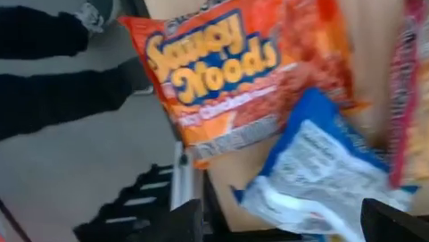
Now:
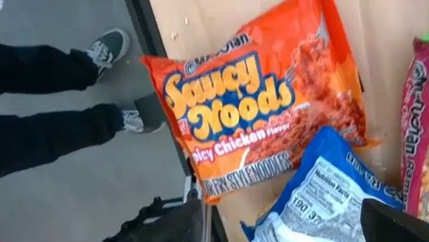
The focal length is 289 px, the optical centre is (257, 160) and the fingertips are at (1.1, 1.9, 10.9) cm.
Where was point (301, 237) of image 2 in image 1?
[289, 200]
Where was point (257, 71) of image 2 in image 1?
[240, 31]
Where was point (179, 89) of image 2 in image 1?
[161, 51]
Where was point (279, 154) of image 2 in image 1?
[266, 118]
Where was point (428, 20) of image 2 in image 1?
out of view
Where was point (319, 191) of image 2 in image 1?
[306, 154]
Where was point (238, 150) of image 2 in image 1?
[224, 114]
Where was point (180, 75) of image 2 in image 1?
[161, 36]
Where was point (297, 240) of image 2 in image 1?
[284, 202]
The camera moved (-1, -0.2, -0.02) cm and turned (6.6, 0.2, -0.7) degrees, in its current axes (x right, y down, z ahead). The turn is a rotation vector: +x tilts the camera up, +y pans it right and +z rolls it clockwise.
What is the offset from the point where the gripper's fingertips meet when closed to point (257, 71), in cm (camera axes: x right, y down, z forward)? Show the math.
Match in image 1: (240, 31)
Lens distortion: small
Without the rotation = (240, 31) rotated by (-6.6, -0.2, 0.7) degrees = (241, 69)
Shift in x = 241 − 257 = -16 px
Pixels from centre = 241 − 257 = -16 px
Depth = (focal length × move right − pixels from centre × move ahead) / shift = (289 × (-1) − (-16) × (-0.02)) / (-16) = (-289 − 0.32) / (-16) = -289.32 / (-16) = 18.1 cm
Right of the camera = (x − centre x) × depth / focal length = (257 − 257) × 18.1 / 289 = 0.0 cm
Down from the camera = (y − centre y) × depth / focal length = (71 − 160) × 18.1 / 289 = -5.6 cm
Offset = (right, down, depth) − fingertips = (0.0, -5.6, 18.1) − (1.1, 1.9, 10.9) = (-1.1, -7.5, 7.2) cm
Would the fingertips close on that exact spot? no
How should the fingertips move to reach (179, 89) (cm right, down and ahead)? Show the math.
Match in image 1: (161, 51)
Lens distortion: small
Without the rotation = (161, 51) rotated by (-6.6, -0.2, 0.7) degrees = (164, 86)
Shift in x = 164 − 179 = -15 px
Pixels from centre = 164 − 257 = -93 px
Depth = (focal length × move right − pixels from centre × move ahead) / shift = (289 × (-1) − (-93) × (-0.02)) / (-15) = (-289 − 1.86) / (-15) = -290.86 / (-15) = 19.4 cm
Right of the camera = (x − centre x) × depth / focal length = (179 − 257) × 19.4 / 289 = -5.2 cm
Down from the camera = (y − centre y) × depth / focal length = (89 − 160) × 19.4 / 289 = -4.8 cm
Offset = (right, down, depth) − fingertips = (-5.2, -4.8, 19.4) − (1.1, 1.9, 10.9) = (-6.3, -6.7, 8.5) cm
Would the fingertips close on that exact spot? no
